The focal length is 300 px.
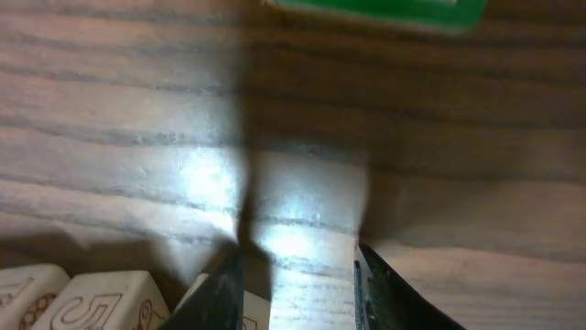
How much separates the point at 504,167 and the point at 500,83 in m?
0.03

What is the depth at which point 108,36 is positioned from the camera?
0.232 ft

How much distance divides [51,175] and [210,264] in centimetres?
5.6

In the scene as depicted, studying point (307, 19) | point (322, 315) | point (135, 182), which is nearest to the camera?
point (307, 19)

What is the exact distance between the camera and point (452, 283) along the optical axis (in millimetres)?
105

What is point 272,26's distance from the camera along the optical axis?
0.07 m

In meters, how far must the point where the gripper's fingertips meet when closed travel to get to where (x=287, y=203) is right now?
0.02

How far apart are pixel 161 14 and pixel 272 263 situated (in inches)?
3.18

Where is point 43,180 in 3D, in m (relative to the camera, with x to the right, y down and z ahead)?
(-0.075, 0.005, 0.090)

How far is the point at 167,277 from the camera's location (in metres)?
0.11

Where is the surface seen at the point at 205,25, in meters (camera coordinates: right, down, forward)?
(-0.020, -0.032, 0.069)

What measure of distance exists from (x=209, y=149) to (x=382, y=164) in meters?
0.05

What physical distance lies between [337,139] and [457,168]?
0.117 ft

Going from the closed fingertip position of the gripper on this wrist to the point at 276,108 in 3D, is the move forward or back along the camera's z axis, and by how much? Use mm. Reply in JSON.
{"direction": "back", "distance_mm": 17}

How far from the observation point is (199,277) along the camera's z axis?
0.345 feet

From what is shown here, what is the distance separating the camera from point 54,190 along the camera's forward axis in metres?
0.09

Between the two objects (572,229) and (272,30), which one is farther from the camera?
(572,229)

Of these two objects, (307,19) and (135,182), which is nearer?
(307,19)

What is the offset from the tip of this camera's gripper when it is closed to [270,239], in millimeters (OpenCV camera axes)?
(-6, -10, 3)

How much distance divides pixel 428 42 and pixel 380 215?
50mm

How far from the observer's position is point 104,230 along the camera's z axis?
0.10 meters

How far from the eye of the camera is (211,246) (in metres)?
0.10

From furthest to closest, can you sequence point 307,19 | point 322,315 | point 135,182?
1. point 322,315
2. point 135,182
3. point 307,19

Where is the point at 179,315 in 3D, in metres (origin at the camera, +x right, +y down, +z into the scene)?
(-0.023, 0.031, 0.060)

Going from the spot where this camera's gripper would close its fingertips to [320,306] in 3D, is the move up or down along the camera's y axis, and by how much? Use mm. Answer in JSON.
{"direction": "down", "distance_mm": 19}

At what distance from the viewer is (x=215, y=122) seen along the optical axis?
0.262ft

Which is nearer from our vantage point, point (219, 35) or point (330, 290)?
point (219, 35)
